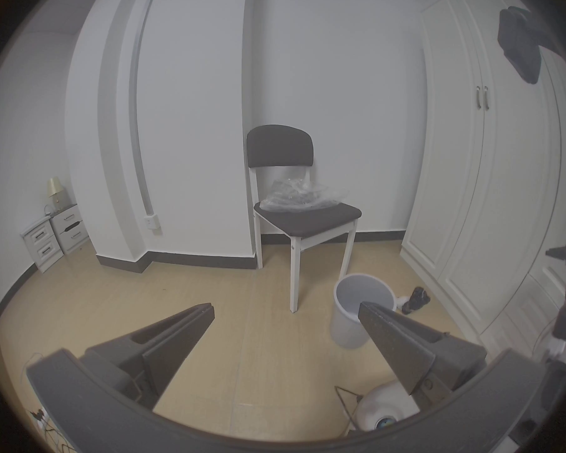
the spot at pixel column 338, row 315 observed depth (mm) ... 483
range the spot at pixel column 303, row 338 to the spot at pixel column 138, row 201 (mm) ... 1151
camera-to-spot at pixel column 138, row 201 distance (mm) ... 778
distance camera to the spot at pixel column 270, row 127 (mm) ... 696
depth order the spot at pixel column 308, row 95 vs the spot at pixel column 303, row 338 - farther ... spot at pixel column 308, row 95
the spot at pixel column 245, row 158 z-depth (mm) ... 716
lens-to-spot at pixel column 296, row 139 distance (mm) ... 779
